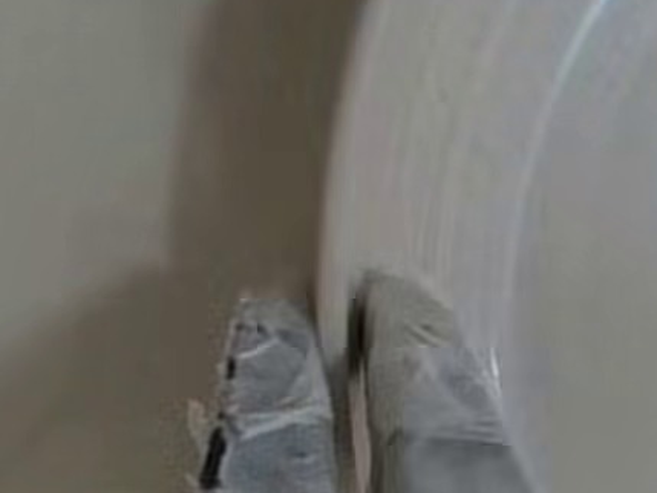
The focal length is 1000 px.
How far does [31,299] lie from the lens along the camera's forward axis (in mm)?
140

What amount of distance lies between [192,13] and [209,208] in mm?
26

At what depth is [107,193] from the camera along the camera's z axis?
0.138 meters

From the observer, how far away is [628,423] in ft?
0.512

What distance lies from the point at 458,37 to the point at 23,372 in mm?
77

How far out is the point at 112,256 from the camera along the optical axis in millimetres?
140

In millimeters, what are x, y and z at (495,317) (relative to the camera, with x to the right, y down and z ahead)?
(25, 11, 150)

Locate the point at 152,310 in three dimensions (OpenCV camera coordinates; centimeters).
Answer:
(-2.5, 0.9, 14.2)

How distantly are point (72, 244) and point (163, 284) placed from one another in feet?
0.045

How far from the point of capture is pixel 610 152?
0.486ft

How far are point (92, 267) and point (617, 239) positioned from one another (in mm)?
77

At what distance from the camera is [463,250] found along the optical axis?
147mm

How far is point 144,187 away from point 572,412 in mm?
73

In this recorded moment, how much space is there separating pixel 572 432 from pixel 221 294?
0.194ft

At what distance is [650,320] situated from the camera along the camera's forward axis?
0.153 meters

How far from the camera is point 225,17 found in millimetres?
134

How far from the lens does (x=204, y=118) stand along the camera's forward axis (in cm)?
13.7

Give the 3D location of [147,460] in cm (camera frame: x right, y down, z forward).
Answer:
(-2.7, 3.2, 14.7)
